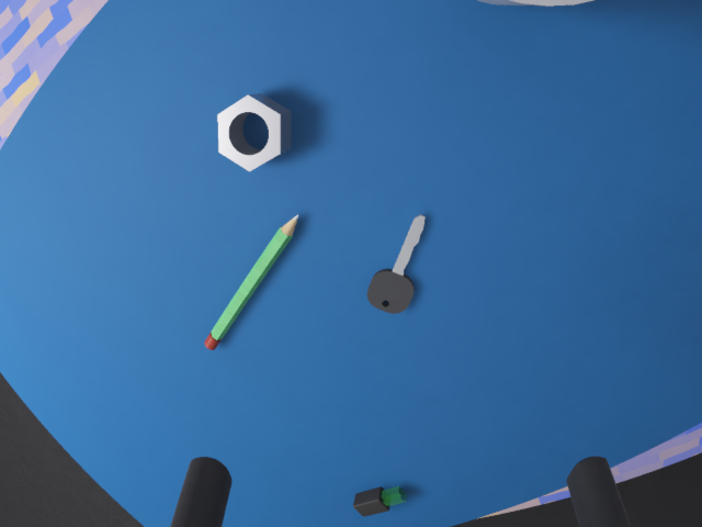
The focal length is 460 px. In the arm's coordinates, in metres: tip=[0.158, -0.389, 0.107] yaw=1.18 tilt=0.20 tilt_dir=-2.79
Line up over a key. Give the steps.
Key: at (395, 278)
Going straight down, the gripper lands at: (426, 275)
Gap right in the picture: about -0.016 m
Gap up in the picture: about -0.001 m
Picture right, in the arm's axes = (cos(yaw), sin(yaw)) = (cos(1.18), sin(1.18)) = (0.381, 0.925)
Picture up, in the arm's axes = (-sin(yaw), cos(yaw)) = (-0.925, 0.381)
Move = gap right * picture right + gap up * picture up = -0.016 * (0.381, 0.925) + (-0.001) * (-0.925, 0.381) = (-0.005, -0.015) m
Goal = tip + move = (0.158, -0.389) + (-0.005, -0.015) = (0.153, -0.404) m
Distance to move = sqrt((-0.005)^2 + (-0.015)^2) = 0.016 m
Lined up before the move (within 0.02 m)? 0.016 < 0.02, so yes
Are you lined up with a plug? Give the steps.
Plug: at (378, 500)
Going straight down, the gripper lands at: (426, 275)
Gap right in the picture: about -0.019 m
Gap up in the picture: about -0.171 m
Picture right, in the arm's axes = (cos(yaw), sin(yaw)) = (cos(1.18), sin(1.18)) = (0.381, 0.925)
Picture up, in the arm's axes = (-sin(yaw), cos(yaw)) = (-0.925, 0.381)
Move = gap right * picture right + gap up * picture up = -0.019 * (0.381, 0.925) + (-0.171) * (-0.925, 0.381) = (0.151, -0.083) m
Goal = tip + move = (0.158, -0.389) + (0.151, -0.083) = (0.309, -0.472) m
Distance to move = sqrt(0.151^2 + (-0.083)^2) = 0.172 m
Lined up (within 0.02 m)? 0.172 >= 0.02, so no
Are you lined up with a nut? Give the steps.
Nut: at (237, 139)
Going straight down, the gripper lands at: (426, 275)
Gap right in the picture: about -0.096 m
Gap up in the picture: about 0.070 m
Picture right, in the arm's axes = (cos(yaw), sin(yaw)) = (cos(1.18), sin(1.18)) = (0.381, 0.925)
Picture up, in the arm's axes = (-sin(yaw), cos(yaw)) = (-0.925, 0.381)
Move = gap right * picture right + gap up * picture up = -0.096 * (0.381, 0.925) + 0.070 * (-0.925, 0.381) = (-0.101, -0.062) m
Goal = tip + move = (0.158, -0.389) + (-0.101, -0.062) = (0.057, -0.451) m
Distance to move = sqrt((-0.101)^2 + (-0.062)^2) = 0.119 m
Lined up (within 0.02 m)? 0.119 >= 0.02, so no
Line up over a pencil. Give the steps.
Pencil: at (251, 282)
Going straight down, the gripper lands at: (426, 275)
Gap right in the picture: about -0.095 m
Gap up in the picture: about -0.009 m
Picture right, in the arm's axes = (cos(yaw), sin(yaw)) = (cos(1.18), sin(1.18)) = (0.381, 0.925)
Picture up, in the arm's axes = (-sin(yaw), cos(yaw)) = (-0.925, 0.381)
Move = gap right * picture right + gap up * picture up = -0.095 * (0.381, 0.925) + (-0.009) * (-0.925, 0.381) = (-0.028, -0.091) m
Goal = tip + move = (0.158, -0.389) + (-0.028, -0.091) = (0.130, -0.480) m
Distance to move = sqrt((-0.028)^2 + (-0.091)^2) = 0.095 m
Lined up before the move (within 0.02 m)? 0.095 >= 0.02, so no
